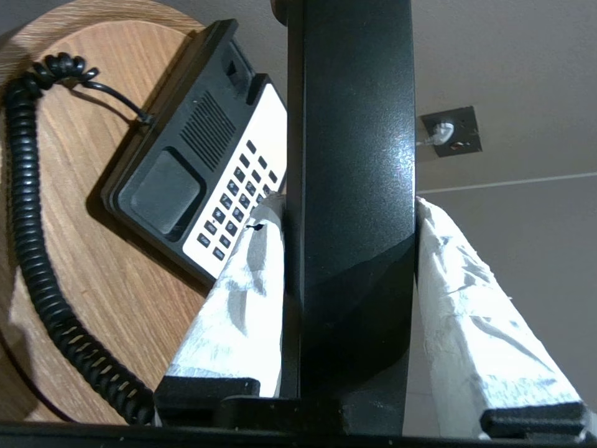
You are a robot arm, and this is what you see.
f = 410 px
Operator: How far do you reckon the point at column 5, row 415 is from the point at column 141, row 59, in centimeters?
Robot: A straight line from the point at column 5, row 415 to the point at column 141, row 59 would be 26.9 cm long.
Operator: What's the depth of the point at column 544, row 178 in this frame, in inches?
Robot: From the viewpoint of this photo, the point at column 544, row 178 is 35.1 in away.
